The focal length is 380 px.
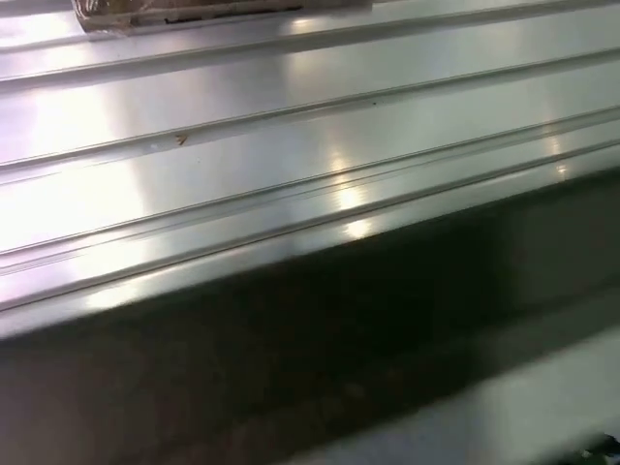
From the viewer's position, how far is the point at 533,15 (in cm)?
25.5

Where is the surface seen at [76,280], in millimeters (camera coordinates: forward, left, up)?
(182, 112, -21)

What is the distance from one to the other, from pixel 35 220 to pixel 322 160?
0.479ft

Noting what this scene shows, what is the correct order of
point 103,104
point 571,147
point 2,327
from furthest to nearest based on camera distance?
point 571,147 > point 103,104 > point 2,327

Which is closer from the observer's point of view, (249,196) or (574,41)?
(249,196)

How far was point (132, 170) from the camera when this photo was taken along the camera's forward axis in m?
0.193

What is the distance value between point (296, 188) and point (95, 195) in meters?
0.102

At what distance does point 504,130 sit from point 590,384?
157mm

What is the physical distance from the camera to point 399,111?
227 mm

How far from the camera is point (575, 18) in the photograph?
10.32 inches

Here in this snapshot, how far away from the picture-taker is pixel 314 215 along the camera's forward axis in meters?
0.210

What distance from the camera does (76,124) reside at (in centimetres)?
18.8

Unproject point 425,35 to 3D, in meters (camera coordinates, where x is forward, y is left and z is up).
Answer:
(0.235, -0.072, 0.125)

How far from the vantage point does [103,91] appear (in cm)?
19.2

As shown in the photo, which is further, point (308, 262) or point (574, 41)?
point (574, 41)

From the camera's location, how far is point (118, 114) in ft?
0.632

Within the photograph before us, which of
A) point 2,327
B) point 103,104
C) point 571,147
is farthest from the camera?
point 571,147

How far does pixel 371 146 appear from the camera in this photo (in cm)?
22.1

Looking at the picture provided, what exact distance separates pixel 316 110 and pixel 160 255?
11.5cm

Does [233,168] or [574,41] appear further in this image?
[574,41]

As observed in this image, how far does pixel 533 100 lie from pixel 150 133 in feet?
0.776

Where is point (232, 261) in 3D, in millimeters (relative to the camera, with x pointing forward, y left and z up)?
(195, 40, -12)

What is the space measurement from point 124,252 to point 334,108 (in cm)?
13.7
